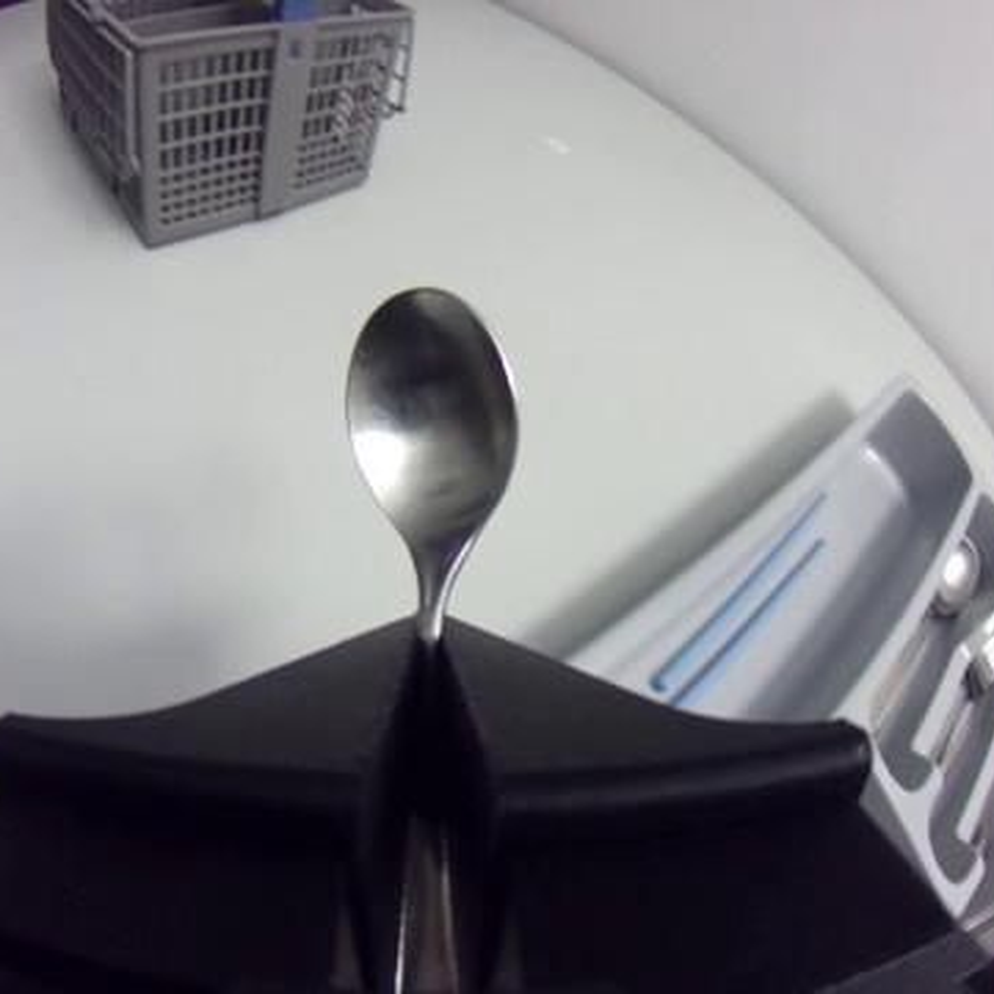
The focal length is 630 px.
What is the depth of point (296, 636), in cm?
21.0
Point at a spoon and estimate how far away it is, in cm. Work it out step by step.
Position in the image: (426, 390)
Opposite edges: (411, 290), (458, 571)
Apparent size = sqrt((458 - 411)**2 + (571 - 290)**2) = 285 px
True size ~ 4.5 cm
Distance from the camera = focal length * true size / apparent size = 630 * 4.5 / 285 = 9.9 cm
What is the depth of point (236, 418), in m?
0.250
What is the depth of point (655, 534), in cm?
27.1
